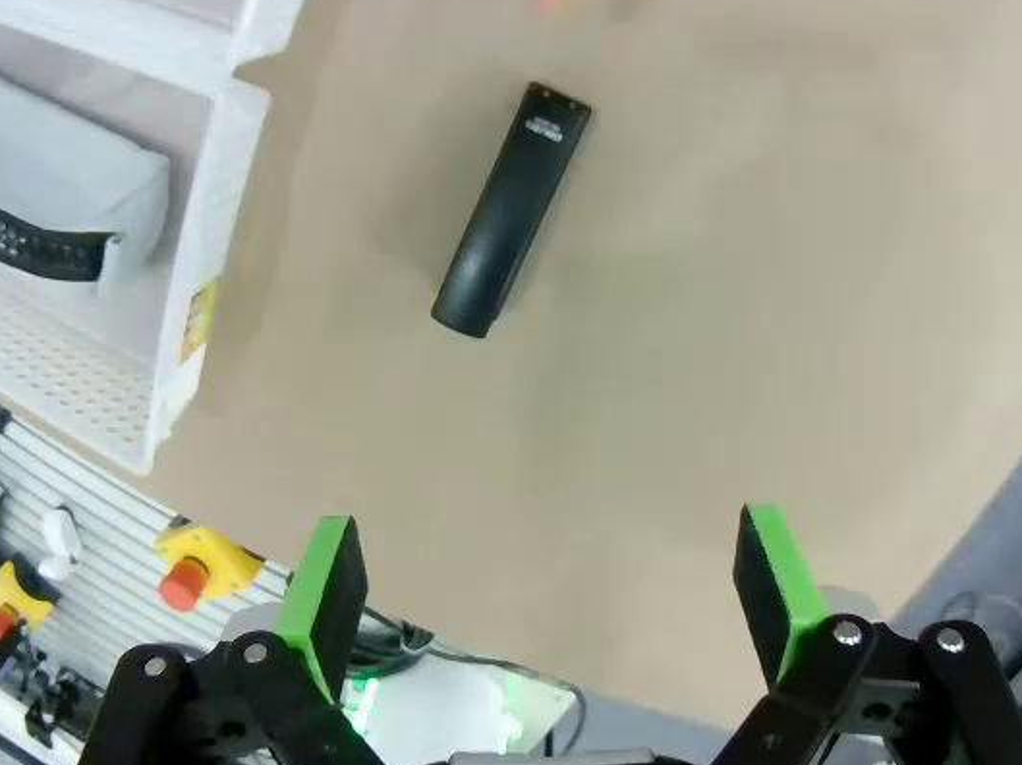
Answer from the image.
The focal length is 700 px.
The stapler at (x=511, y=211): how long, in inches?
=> Approximately 5 inches.
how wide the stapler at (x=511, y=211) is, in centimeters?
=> It measures about 3 centimeters.
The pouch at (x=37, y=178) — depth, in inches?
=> Depth: 12 inches.
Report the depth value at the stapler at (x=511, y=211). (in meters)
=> About 0.30 meters from the camera.
